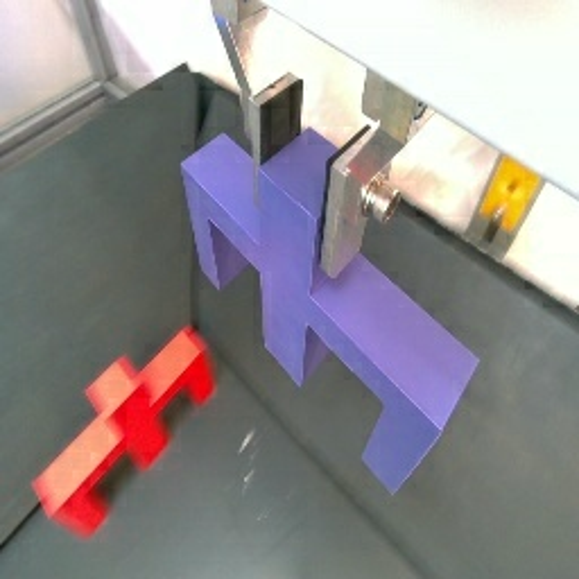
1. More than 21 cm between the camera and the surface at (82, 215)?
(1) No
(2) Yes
2
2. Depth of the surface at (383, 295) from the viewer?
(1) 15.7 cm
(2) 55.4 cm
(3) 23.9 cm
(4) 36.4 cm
1
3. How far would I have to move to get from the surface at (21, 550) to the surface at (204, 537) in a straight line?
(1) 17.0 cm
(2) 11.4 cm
1
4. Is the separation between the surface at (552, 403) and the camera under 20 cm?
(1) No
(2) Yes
1
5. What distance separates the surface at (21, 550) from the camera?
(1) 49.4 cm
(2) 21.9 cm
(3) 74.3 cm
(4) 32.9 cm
4
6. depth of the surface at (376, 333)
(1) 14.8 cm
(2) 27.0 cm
1
